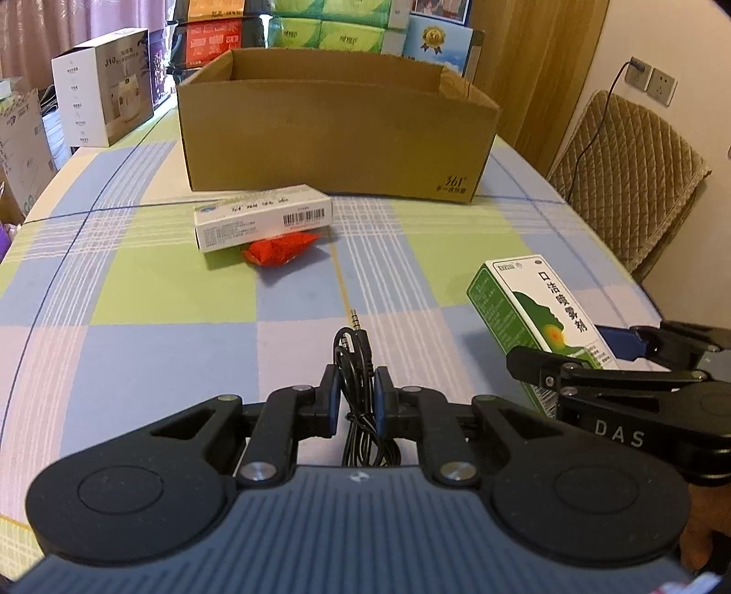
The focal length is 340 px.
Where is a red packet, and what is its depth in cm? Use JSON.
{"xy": [278, 250], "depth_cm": 26.5}
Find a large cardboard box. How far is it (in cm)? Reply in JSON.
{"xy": [338, 122], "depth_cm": 30.6}
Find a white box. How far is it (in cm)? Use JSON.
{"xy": [247, 217], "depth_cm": 26.3}
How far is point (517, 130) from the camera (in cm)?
85.2
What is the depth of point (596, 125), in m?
0.694
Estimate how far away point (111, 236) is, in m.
0.284
